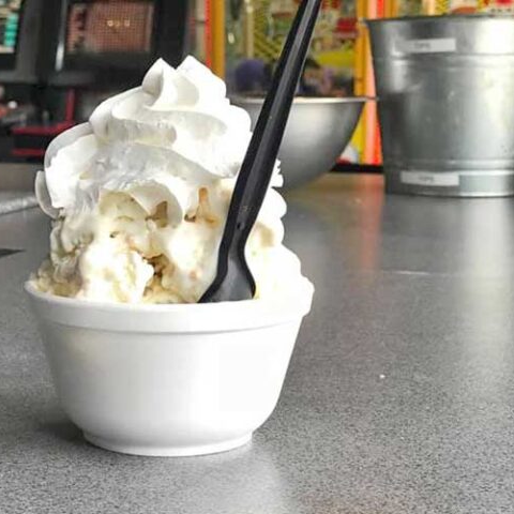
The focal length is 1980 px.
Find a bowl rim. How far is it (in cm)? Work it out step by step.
Position in the image: (174, 312)
Opposite edges: (36, 312), (311, 307)
Size in the image = sqrt((311 - 36)^2 + (312 - 307)^2) = 275 px
Physical size ≈ 11.5 cm
Depth = focal length * physical size / size in the image = 1980 * 11.5 / 275 = 82.8 cm
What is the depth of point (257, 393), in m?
0.869
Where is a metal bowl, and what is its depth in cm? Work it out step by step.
Position in the image: (312, 134)
Opposite edges: (281, 146), (373, 99)
Size in the image = sqrt((373 - 281)^2 + (146 - 99)^2) = 103 px
Physical size ≈ 10.1 cm
Depth = focal length * physical size / size in the image = 1980 * 10.1 / 103 = 194.2 cm
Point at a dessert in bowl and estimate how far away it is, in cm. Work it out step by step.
Position in the image: (161, 273)
Opposite edges: (154, 64), (177, 453)
Size in the image = sqrt((177 - 154)^2 + (453 - 64)^2) = 390 px
Physical size ≈ 16.8 cm
Depth = focal length * physical size / size in the image = 1980 * 16.8 / 390 = 85.3 cm
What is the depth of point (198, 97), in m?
0.871
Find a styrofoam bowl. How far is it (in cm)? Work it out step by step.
Position in the image: (170, 368)
Opposite edges: (53, 373), (288, 362)
Size in the image = sqrt((288 - 53)^2 + (373 - 362)^2) = 235 px
Physical size ≈ 10.1 cm
Depth = focal length * physical size / size in the image = 1980 * 10.1 / 235 = 85.1 cm
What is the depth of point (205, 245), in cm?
85.2
